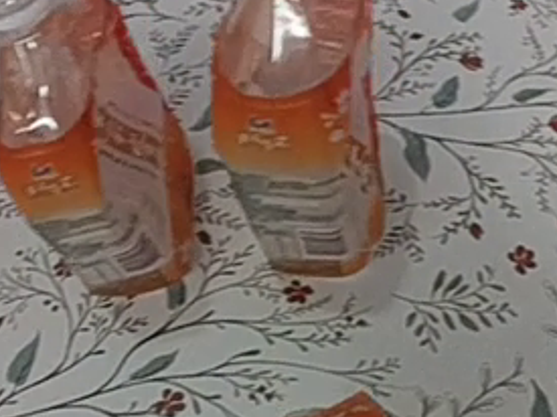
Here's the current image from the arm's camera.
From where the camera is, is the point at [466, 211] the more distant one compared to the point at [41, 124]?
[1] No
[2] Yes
2

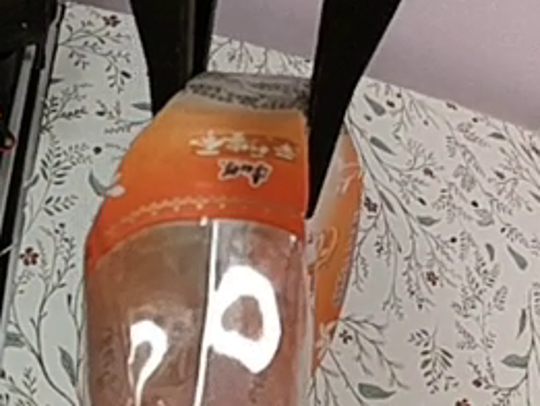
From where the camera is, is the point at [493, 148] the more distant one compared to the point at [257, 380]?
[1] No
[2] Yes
2

